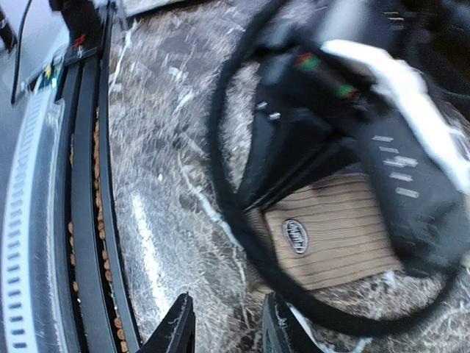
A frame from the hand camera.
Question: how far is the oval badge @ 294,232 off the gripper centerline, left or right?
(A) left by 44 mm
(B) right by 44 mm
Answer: (B) right by 44 mm

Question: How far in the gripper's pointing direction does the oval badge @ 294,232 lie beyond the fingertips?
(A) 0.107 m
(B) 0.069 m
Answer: (B) 0.069 m

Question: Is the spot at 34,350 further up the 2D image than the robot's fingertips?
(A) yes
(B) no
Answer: (B) no

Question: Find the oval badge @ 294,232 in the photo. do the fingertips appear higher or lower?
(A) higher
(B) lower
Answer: (B) lower

